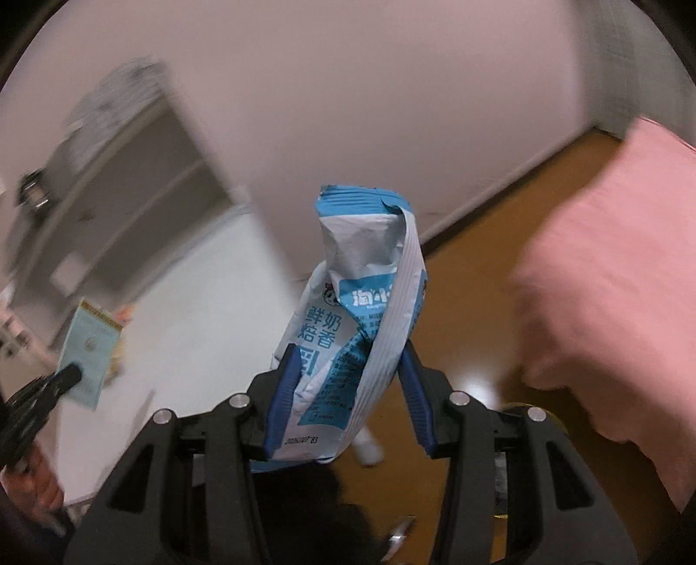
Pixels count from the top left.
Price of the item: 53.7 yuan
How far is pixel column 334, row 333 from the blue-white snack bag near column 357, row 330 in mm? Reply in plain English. Measured point to point, pixel column 334, row 333 and the blue-white snack bag near column 357, row 330 are 11 millimetres apart.
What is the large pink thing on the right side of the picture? Draped pink fabric, like bedding
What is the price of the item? 53.7 yuan
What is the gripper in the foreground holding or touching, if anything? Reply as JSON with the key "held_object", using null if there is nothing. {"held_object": "blue and white snack packet"}
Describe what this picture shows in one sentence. A black gripper holds a blue and white packet in a room with a white table, a brown floor and pink fabric draped on the right.
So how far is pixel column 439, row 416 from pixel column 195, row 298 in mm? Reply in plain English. A straight line from pixel column 439, row 416 to pixel column 195, row 298 would be 352 millimetres long.
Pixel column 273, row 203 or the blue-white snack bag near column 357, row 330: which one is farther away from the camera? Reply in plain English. Comparing pixel column 273, row 203 with the blue-white snack bag near column 357, row 330, the object at greater depth is pixel column 273, row 203.
